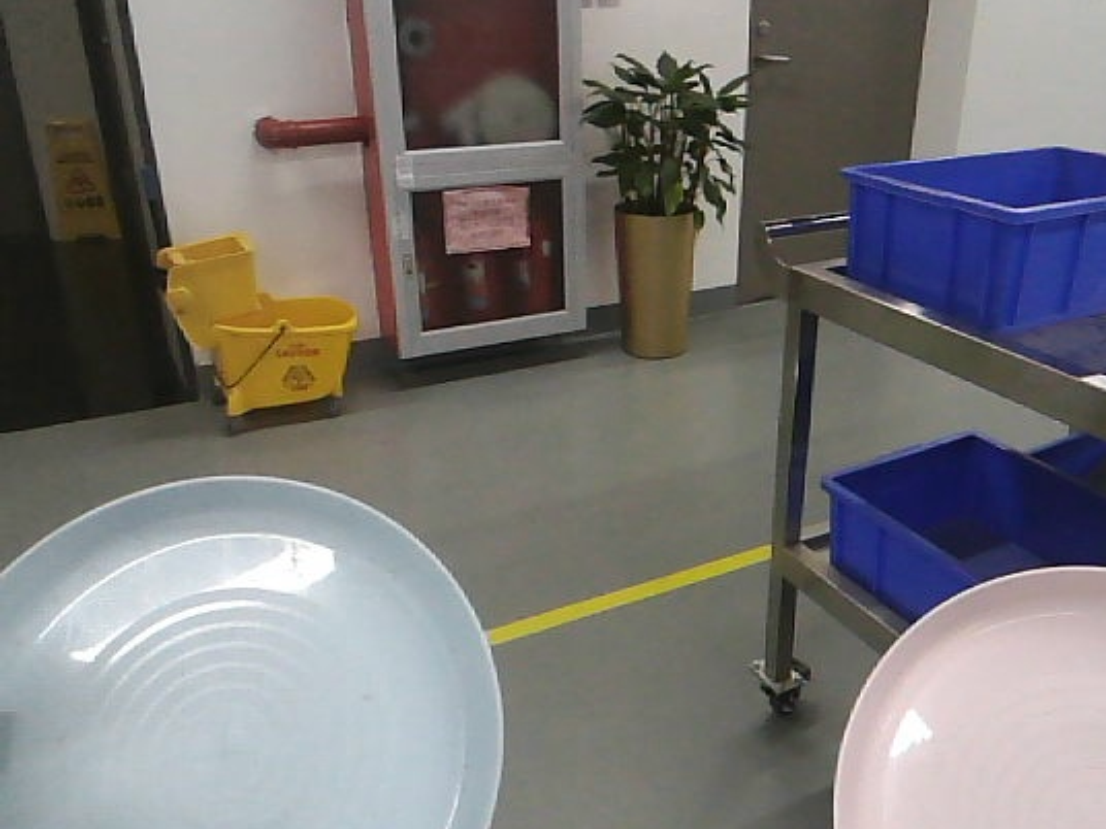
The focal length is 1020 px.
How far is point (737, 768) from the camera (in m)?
1.84
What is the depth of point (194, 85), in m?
3.04
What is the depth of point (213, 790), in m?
0.34
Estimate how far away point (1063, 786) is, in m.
0.37
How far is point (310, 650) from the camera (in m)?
0.36
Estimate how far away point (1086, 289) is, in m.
1.41
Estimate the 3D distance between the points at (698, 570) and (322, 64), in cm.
207.1
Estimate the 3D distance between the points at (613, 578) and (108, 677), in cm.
202.0
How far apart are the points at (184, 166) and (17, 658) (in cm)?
320.9
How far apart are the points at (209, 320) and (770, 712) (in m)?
2.14
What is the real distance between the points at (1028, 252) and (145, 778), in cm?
126.1
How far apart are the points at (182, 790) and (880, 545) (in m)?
1.39
